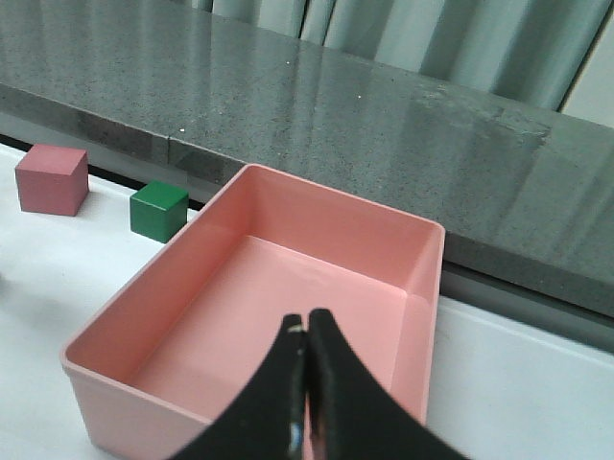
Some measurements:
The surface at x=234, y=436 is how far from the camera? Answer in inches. 2.6 inches or so.
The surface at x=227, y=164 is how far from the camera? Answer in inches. 22.8 inches or so.
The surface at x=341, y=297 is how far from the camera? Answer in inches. 21.3 inches or so.
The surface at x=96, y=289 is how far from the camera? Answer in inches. 19.3 inches or so.
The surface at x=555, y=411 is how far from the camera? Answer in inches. 18.7 inches or so.
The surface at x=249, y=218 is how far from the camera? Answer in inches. 23.0 inches or so.
